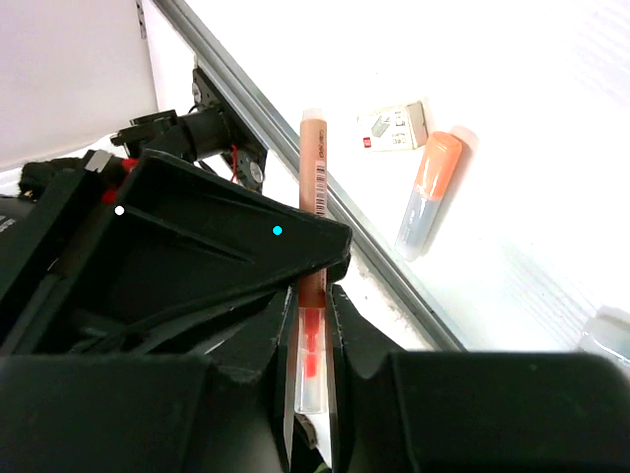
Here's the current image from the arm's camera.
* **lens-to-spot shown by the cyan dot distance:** 14 centimetres
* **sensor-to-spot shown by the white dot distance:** 13 centimetres
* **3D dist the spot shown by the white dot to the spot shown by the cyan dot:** 5 centimetres
